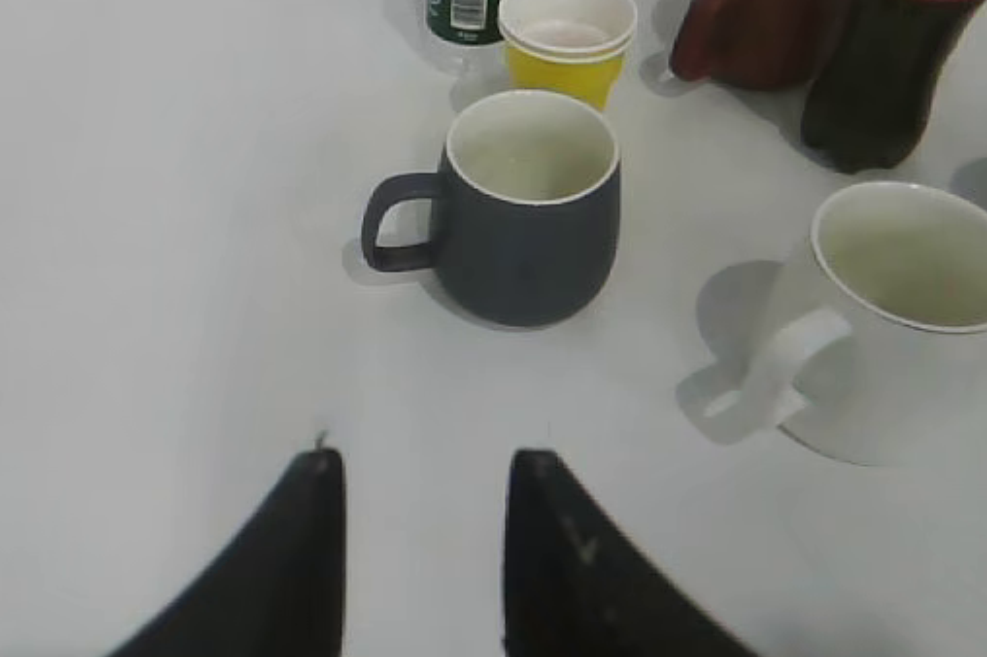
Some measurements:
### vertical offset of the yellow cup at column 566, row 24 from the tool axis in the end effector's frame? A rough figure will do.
Up 11 mm.

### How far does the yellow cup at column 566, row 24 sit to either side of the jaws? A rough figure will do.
Right 85 mm.

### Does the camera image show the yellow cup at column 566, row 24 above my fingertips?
Yes.

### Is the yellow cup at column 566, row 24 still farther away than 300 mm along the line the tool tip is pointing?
Yes.

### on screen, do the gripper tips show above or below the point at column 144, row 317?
Below.

